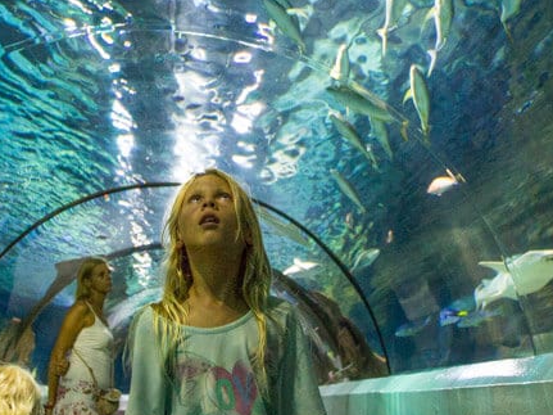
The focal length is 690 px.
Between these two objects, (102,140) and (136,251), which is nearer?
(102,140)

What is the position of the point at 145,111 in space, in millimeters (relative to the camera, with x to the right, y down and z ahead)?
(-1474, -1084, 7685)

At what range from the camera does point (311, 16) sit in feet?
18.8

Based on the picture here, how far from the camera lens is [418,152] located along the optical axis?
656 centimetres

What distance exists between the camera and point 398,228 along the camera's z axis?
767 cm

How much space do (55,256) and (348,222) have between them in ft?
16.4

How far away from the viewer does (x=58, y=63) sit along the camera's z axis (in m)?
6.61

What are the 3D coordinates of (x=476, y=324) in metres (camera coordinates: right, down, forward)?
(1.87, 1.09, 6.63)

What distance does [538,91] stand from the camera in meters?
4.96

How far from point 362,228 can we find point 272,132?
164 cm

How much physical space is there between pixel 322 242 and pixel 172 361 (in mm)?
7504

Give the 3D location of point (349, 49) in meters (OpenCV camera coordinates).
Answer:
(0.65, -1.42, 6.17)

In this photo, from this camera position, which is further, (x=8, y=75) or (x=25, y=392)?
(x=8, y=75)

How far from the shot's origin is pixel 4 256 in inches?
379

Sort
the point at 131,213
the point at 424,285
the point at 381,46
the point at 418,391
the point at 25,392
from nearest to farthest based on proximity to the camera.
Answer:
the point at 25,392 < the point at 418,391 < the point at 381,46 < the point at 424,285 < the point at 131,213

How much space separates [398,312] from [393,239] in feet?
3.23

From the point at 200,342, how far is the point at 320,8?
421cm

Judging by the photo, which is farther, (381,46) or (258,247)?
(381,46)

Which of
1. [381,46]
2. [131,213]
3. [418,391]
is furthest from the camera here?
[131,213]

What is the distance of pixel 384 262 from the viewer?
27.1 feet

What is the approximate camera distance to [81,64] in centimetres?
667

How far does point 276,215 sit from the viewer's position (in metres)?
9.48

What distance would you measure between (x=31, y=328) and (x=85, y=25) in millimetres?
7657
